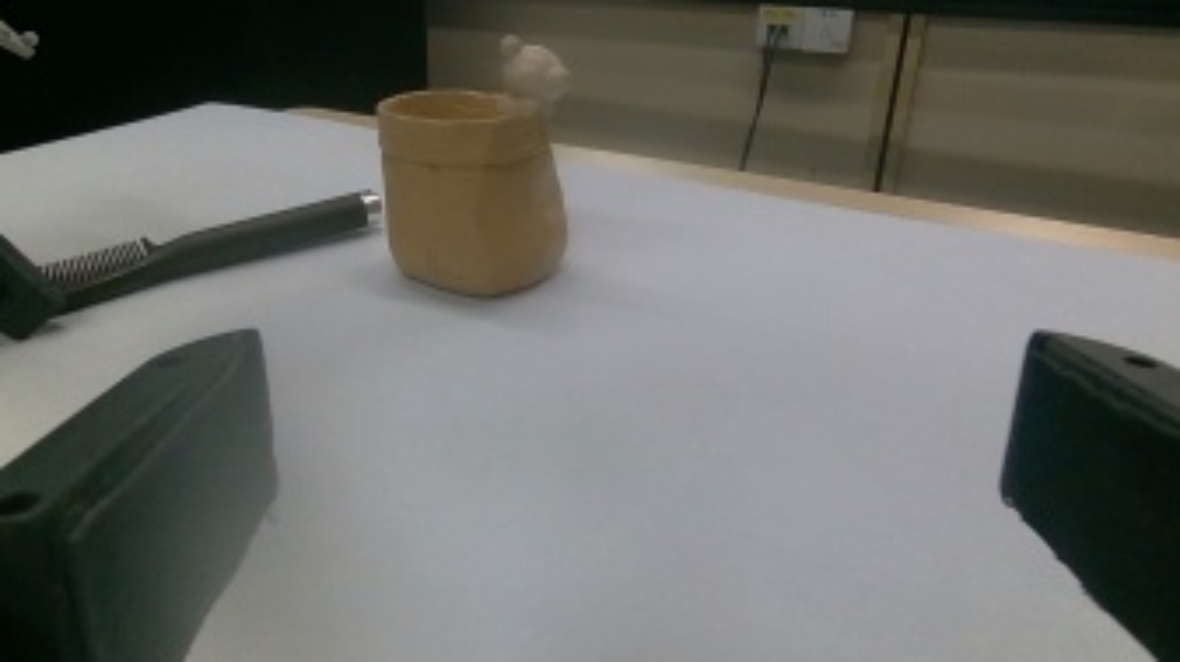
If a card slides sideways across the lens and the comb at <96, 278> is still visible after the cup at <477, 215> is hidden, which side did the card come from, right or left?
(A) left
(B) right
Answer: B
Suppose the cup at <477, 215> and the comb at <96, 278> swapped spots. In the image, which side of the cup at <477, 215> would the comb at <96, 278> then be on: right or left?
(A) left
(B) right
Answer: B
